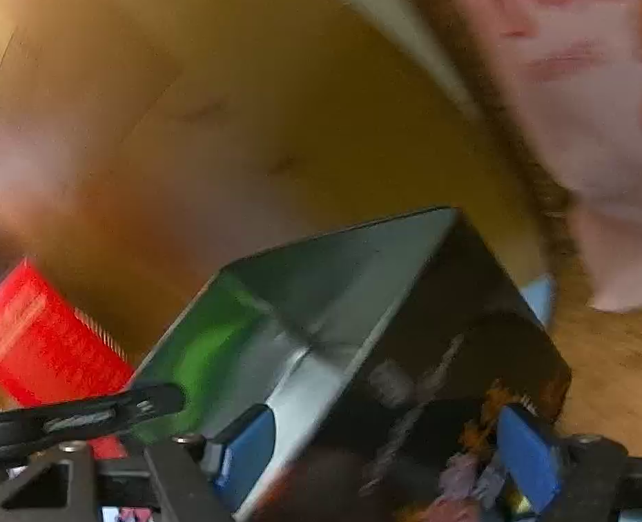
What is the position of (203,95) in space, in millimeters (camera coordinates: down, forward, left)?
(-93, 277, 68)

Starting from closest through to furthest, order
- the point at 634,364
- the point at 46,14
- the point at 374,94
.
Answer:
1. the point at 634,364
2. the point at 374,94
3. the point at 46,14

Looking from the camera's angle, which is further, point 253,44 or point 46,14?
point 46,14

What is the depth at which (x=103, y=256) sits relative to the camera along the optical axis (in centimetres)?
42.5

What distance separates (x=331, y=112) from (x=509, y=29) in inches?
4.51

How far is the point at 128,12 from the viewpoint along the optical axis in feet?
0.828

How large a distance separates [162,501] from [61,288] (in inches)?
17.59

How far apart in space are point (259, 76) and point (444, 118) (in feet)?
0.321

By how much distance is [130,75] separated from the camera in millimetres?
283

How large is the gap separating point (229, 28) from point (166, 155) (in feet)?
0.345

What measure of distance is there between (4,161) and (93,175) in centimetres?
12.8

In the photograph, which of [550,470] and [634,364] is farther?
[634,364]

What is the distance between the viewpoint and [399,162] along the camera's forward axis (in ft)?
0.853

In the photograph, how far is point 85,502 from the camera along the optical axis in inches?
2.62

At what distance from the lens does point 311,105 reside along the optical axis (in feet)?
0.856

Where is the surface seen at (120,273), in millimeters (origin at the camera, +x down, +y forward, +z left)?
(9, 431, 177)

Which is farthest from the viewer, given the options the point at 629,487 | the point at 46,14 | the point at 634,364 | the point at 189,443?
the point at 46,14

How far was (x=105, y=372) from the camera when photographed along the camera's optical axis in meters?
0.411

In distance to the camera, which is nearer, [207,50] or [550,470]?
[550,470]

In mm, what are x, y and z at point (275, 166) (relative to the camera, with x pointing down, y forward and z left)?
(-55, 297, 27)

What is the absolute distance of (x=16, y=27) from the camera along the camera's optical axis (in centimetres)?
29.2

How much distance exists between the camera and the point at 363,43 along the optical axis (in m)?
0.226

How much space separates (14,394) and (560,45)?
417 millimetres
